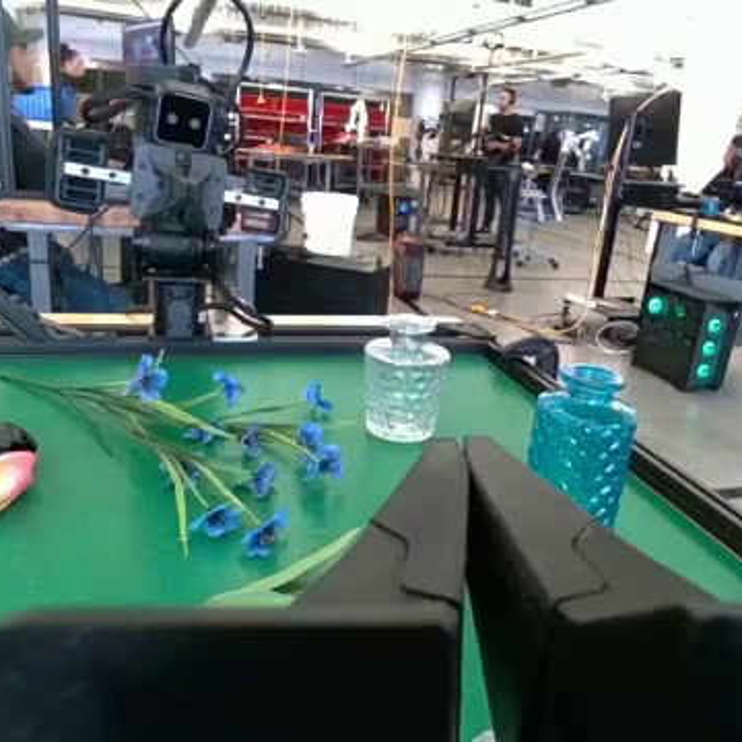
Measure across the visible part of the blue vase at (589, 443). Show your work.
Actual size ≈ 5.0 cm
Endpoints: (532, 432), (629, 451)
Size in pixels = √((629 − 532)² + (451 − 432)²) = 99 px
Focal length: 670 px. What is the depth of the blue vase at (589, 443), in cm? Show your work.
Depth = focal length × actual size / size in pixels = 670 × 5.0 / 99 = 33.8 cm
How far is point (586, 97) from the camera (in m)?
4.758
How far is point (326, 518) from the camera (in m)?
0.442
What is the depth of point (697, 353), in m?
3.330
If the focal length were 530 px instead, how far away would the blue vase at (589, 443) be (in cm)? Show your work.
Depth = focal length × actual size / size in pixels = 530 × 5.0 / 99 = 26.8 cm
